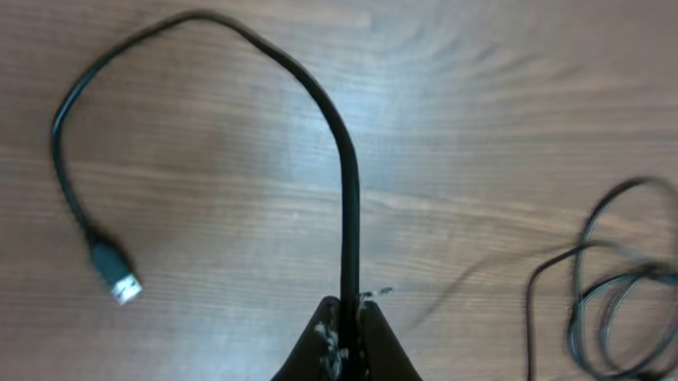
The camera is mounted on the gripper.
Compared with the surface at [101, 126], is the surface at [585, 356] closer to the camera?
no
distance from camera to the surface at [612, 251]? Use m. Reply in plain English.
The surface at [612, 251] sits about 0.347m away.
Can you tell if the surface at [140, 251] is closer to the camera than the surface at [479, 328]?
yes
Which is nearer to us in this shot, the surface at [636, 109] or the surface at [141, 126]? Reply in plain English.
The surface at [141, 126] is closer.
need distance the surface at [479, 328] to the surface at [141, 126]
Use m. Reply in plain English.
I get 0.305m.
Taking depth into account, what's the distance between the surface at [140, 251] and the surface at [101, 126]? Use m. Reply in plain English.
It comes to 0.082m.
